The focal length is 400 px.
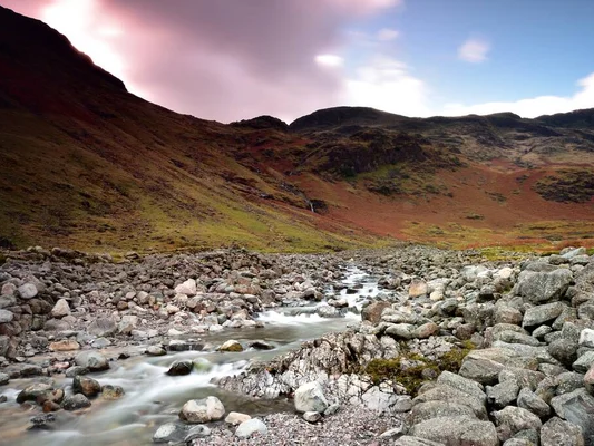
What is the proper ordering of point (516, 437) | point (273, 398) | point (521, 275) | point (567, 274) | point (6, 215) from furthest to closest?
point (6, 215) > point (521, 275) > point (567, 274) > point (273, 398) > point (516, 437)

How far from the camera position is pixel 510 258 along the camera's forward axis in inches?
1787

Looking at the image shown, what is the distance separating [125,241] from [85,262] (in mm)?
29838

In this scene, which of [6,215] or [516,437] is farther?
[6,215]

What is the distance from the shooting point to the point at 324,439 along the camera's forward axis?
10.2 metres

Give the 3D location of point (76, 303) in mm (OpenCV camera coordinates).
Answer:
(-14039, 5147, 25341)

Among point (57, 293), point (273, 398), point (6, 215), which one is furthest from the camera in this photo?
point (6, 215)

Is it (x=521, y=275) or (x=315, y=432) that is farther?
(x=521, y=275)

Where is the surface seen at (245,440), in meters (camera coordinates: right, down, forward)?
(-1.32, 5.60, 10.34)

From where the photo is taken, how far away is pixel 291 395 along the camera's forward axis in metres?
13.2

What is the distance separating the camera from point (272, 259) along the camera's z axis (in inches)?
2182

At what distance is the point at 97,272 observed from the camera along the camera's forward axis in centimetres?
3234

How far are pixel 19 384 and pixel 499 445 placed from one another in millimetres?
15768

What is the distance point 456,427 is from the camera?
8.68m

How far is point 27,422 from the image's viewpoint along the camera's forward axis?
12.0 metres

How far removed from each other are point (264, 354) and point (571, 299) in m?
12.9

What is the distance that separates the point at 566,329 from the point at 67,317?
78.3ft

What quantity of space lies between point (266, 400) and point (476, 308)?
9.96m

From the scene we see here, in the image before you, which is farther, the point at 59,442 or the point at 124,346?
the point at 124,346

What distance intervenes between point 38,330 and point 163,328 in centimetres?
631

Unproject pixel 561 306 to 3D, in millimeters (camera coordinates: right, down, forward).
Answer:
(9191, 2897, 14286)

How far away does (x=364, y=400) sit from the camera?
12.3 metres

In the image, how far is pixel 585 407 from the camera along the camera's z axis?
845 centimetres
